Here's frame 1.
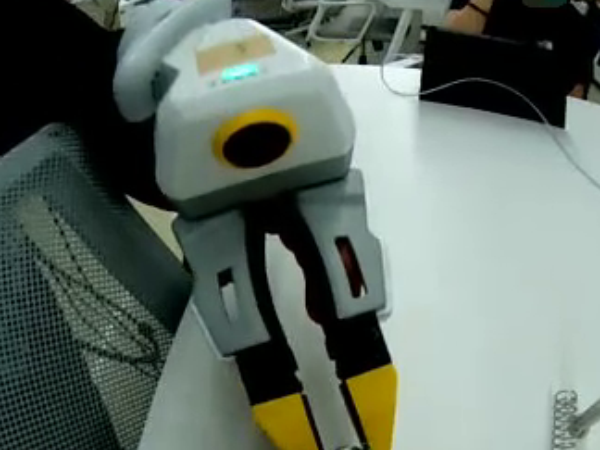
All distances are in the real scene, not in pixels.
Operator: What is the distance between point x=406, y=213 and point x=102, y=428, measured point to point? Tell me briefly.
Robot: Roughly 29.4 cm.
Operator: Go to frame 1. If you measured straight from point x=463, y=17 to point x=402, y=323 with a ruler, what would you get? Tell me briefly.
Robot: Straight line: 88.1 cm.
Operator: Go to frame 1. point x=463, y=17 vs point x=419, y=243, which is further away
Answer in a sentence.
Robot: The more distant is point x=463, y=17.
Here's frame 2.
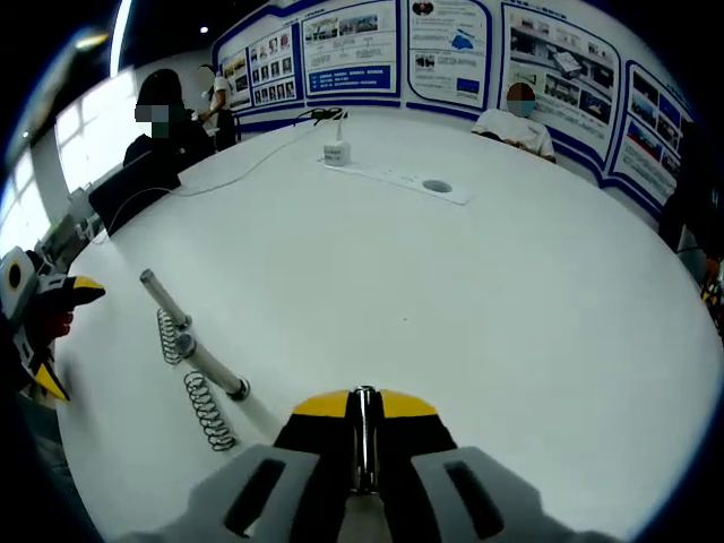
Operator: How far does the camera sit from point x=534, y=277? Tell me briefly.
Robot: Somewhere near 18.1 cm.
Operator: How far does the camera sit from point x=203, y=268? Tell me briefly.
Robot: About 19.6 cm from the camera.
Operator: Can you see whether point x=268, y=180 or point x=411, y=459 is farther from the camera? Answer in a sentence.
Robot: I think point x=268, y=180.
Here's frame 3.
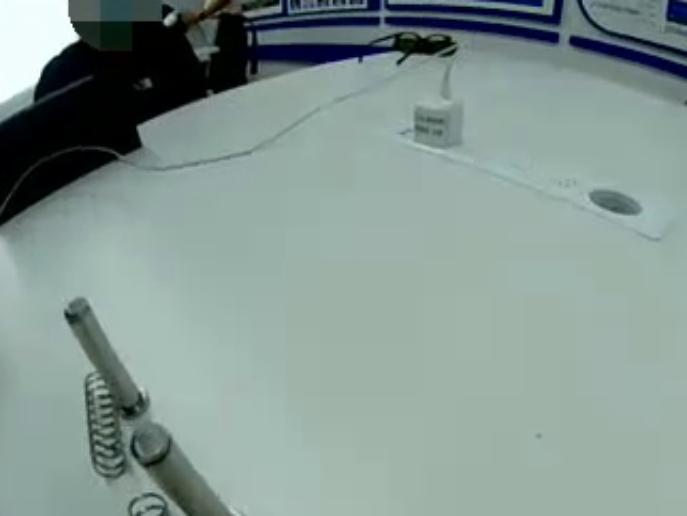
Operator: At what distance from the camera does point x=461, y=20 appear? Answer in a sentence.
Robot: The depth is 218.9 cm.
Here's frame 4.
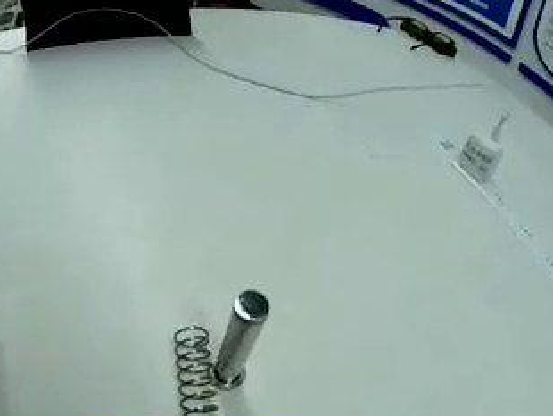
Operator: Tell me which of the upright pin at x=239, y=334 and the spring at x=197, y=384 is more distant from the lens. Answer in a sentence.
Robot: The spring is further away.
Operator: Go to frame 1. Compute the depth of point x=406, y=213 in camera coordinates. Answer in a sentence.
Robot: Point x=406, y=213 sits about 33.7 cm away.
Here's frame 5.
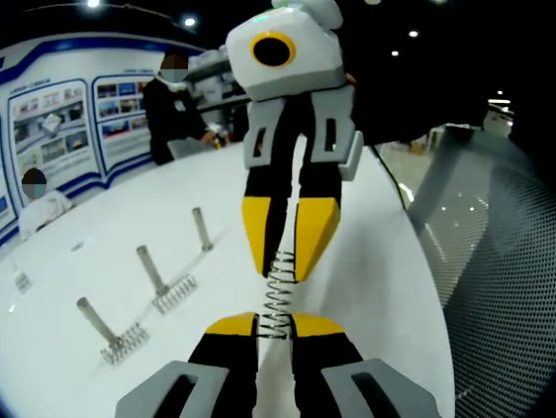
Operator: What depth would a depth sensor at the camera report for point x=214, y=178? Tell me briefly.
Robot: Estimated at 62.1 cm.
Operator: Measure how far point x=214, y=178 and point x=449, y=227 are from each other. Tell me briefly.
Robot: Straight line: 60.4 cm.
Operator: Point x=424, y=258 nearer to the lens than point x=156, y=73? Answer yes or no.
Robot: yes
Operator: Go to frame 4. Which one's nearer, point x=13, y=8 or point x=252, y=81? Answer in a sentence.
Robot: Point x=252, y=81 is nearer the lens.
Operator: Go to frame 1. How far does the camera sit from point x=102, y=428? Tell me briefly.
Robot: 20.3 cm from the camera.
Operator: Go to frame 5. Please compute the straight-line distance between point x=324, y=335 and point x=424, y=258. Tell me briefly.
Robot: Close to 19.3 cm.
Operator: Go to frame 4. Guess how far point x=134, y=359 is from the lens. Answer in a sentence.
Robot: Point x=134, y=359 sits about 14.5 cm away.
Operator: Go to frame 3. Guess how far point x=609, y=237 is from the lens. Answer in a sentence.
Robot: That's 24.9 cm.
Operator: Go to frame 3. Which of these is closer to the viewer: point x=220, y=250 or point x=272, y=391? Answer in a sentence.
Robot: Point x=272, y=391 is in front.
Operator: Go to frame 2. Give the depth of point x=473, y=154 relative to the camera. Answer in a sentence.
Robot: It's roughly 44.6 cm from the lens.
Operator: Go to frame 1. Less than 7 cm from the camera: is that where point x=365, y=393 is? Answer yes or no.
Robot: no
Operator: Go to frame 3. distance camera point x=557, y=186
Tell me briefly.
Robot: 31.4 cm, roughly.
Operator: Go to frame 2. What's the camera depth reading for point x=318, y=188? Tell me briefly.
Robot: Roughly 30.0 cm from the viewpoint.
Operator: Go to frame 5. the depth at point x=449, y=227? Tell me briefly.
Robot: Depth: 22.0 cm.
